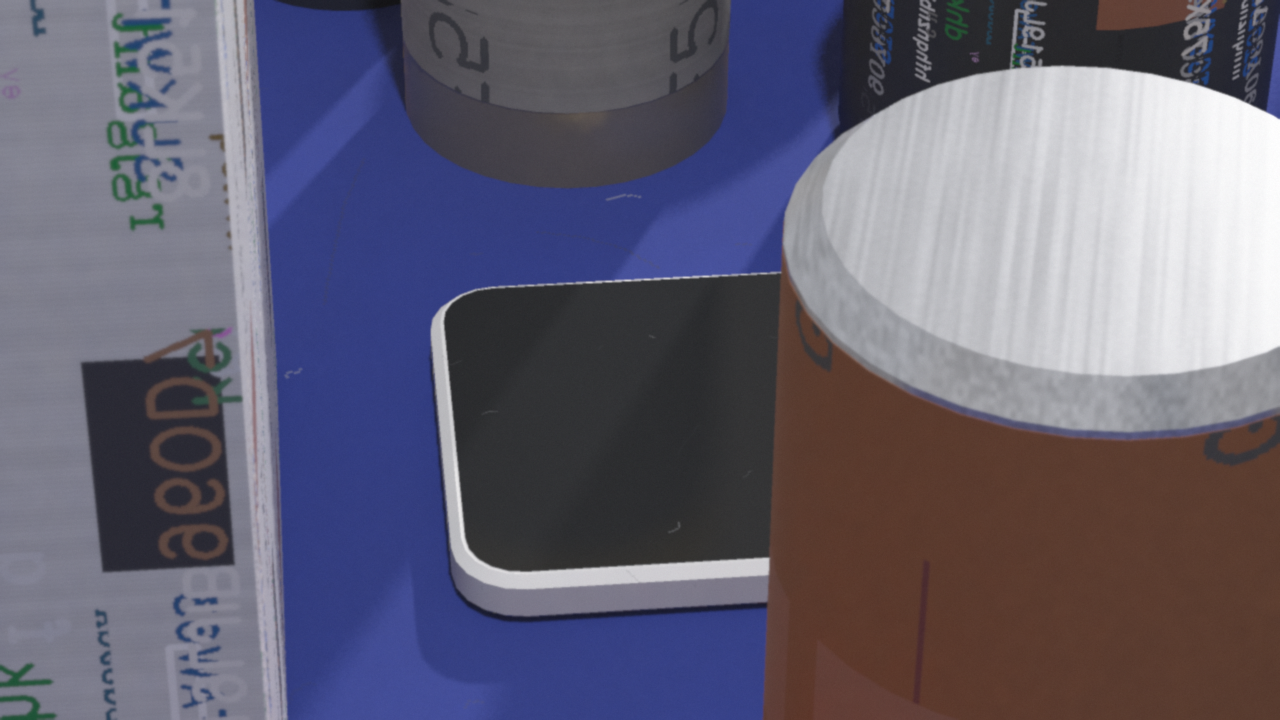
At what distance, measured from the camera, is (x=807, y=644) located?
0.40 meters

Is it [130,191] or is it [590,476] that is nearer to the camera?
[130,191]

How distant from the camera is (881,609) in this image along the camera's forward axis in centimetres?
38.8

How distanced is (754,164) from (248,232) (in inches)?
8.34

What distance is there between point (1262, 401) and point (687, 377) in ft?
0.63

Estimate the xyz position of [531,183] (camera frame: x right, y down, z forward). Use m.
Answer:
(-0.018, -0.030, 0.606)

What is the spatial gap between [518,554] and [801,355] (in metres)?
0.14

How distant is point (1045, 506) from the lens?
0.37m

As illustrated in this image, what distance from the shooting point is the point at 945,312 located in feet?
1.22

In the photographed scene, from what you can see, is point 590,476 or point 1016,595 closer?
point 1016,595

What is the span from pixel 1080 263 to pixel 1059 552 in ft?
0.10

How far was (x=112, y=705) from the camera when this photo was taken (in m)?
0.37

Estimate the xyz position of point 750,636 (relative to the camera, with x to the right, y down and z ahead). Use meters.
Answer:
(0.016, 0.039, 0.516)

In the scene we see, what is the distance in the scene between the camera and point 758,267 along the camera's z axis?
58.8 centimetres

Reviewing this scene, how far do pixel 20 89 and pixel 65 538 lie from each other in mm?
52

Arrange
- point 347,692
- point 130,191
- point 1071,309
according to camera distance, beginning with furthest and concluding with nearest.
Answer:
point 347,692, point 1071,309, point 130,191

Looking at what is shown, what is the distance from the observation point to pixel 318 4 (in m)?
0.65

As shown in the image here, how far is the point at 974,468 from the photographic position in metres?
0.37

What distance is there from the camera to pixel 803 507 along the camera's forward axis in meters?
0.39

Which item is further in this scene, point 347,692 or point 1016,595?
point 347,692

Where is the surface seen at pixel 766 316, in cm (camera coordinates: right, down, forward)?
(2.0, -0.7, 56.3)

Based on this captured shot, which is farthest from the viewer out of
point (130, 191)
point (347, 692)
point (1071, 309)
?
point (347, 692)

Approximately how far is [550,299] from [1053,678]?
19.7 cm
